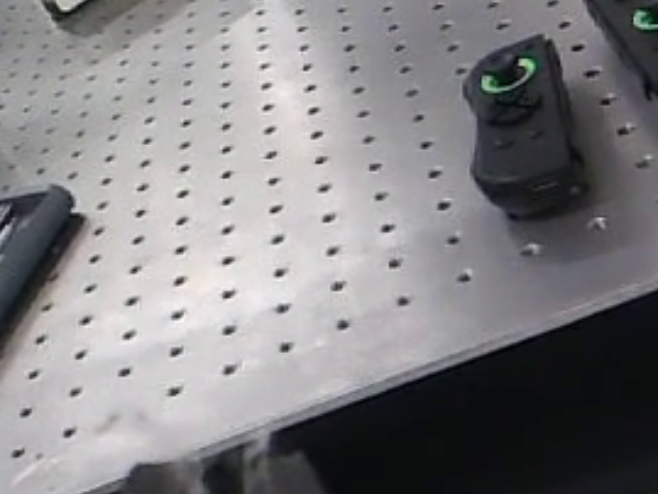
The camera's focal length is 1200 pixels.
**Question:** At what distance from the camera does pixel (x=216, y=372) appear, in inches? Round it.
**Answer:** 19 inches.

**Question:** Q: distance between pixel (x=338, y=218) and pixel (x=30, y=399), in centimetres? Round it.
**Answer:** 16 centimetres.

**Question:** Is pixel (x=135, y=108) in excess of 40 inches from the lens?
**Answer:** Nope.

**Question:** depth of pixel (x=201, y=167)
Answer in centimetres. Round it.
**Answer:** 61 centimetres.

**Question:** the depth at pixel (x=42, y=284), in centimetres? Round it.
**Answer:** 59 centimetres.

